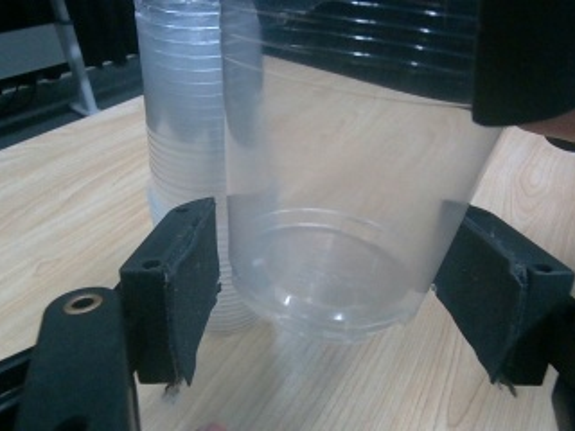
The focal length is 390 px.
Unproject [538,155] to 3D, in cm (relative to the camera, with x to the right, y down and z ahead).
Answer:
(28.9, -6.9, 44.4)

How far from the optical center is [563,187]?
0.40 metres

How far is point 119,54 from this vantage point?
2234 millimetres

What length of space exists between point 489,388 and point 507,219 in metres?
0.18

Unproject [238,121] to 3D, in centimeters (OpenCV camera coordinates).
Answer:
(-1.0, -1.9, 7.7)

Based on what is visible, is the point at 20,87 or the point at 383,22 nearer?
the point at 383,22

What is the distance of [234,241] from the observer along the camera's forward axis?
0.09m

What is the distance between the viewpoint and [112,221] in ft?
1.07

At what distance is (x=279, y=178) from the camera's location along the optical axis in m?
0.08

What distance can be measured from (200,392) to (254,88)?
19.7 centimetres

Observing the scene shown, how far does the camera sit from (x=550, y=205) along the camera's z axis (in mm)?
369

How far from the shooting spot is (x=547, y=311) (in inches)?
2.87

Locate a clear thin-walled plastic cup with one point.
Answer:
(342, 252)

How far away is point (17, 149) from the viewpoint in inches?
16.10

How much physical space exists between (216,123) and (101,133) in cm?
33.6

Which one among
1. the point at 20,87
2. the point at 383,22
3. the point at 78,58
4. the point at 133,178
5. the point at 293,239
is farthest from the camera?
the point at 20,87

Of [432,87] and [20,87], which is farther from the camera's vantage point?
[20,87]

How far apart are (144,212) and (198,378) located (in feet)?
0.54
